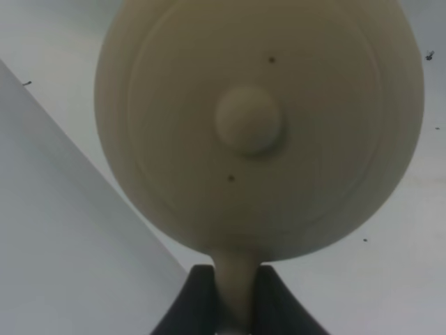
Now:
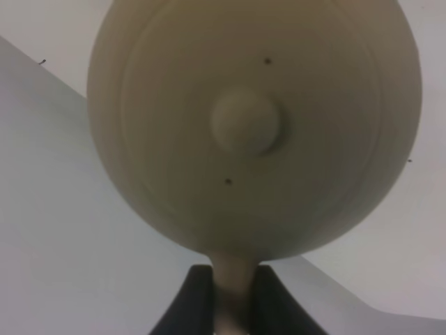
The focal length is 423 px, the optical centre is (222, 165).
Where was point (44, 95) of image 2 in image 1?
[17, 116]
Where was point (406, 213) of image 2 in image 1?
[353, 294]
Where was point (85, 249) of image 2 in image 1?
[16, 286]
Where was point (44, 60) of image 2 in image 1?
[30, 82]
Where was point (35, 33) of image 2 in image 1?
[30, 51]
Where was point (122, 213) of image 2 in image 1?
[65, 254]
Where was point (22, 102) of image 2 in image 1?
out of view
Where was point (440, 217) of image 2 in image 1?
[383, 302]
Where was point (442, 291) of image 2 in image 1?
out of view
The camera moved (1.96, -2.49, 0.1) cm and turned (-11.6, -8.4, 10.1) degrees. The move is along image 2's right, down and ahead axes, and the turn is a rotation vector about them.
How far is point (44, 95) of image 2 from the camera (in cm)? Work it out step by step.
In image 1: (17, 116)
Lens distortion: small
With the camera's turn undone = (17, 116) rotated by (11.6, 8.4, -10.1) degrees = (71, 63)
Shift in y = 63 - 95 = -32 px
Pixels from centre = 63 - 165 = -102 px
Depth = (focal length · move down - pixels from centre · move ahead) / shift = (423 · (-2.49) - (-102) · 0.1) / (-32) = (-1053.27 - (-10.2)) / (-32) = -1043.07 / (-32) = 32.6 cm
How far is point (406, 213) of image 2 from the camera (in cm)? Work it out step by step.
In image 1: (353, 294)
Lens distortion: small
With the camera's turn undone = (353, 294) rotated by (11.6, 8.4, -10.1) degrees = (433, 179)
Shift in y = 179 - 213 = -34 px
Pixels from centre = 179 - 165 = 14 px
Depth = (focal length · move down - pixels from centre · move ahead) / shift = (423 · (-2.49) - 14 · 0.1) / (-34) = (-1053.27 - 1.4) / (-34) = -1054.67 / (-34) = 31.0 cm
